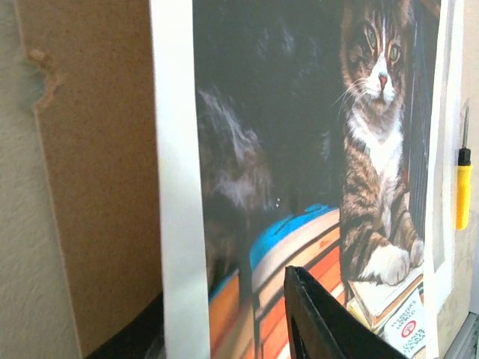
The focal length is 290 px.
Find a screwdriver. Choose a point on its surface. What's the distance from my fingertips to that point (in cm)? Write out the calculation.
Where the fingertips would meet: pixel (244, 283), depth ~ 9.5 cm
Screwdriver: pixel (465, 167), depth ~ 33.3 cm
Ahead = object depth - fingertip depth = 33.3 - 9.5 = 23.8 cm
Right of the fingertips ~ 25.7 cm
Down from the fingertips ~ -4.8 cm
Straight-line distance = sqrt(ahead**2 + right**2 + down**2) = sqrt(23.8**2 + 25.7**2 + (-4.8)**2) = 35.4 cm
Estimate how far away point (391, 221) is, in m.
0.203
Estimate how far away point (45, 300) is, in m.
0.068
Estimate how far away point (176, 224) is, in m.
0.075
